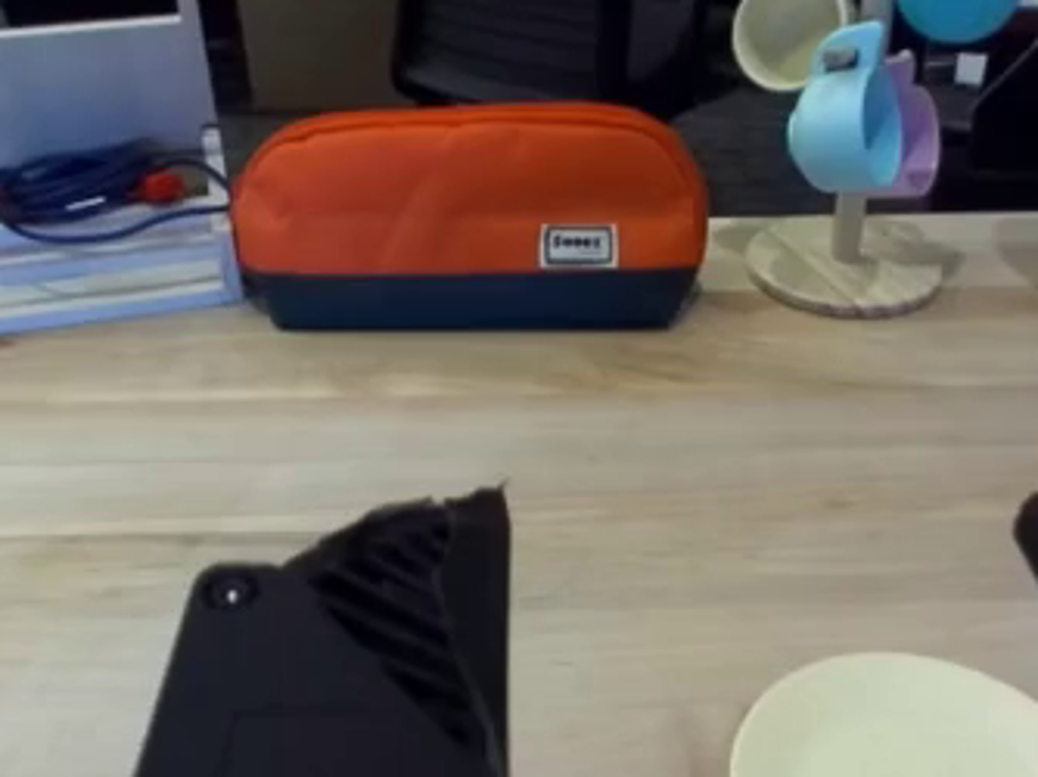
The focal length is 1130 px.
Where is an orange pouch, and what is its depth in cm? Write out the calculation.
Position in the image: (495, 216)
Edge pixels: (234, 216), (703, 216)
Apparent size = 703 - 234 = 469 px
Actual size ~ 23.1 cm
Distance = focal length * actual size / apparent size = 1130 * 23.1 / 469 = 55.7 cm
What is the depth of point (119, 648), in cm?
39.9
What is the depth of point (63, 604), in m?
0.416
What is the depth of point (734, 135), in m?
2.868
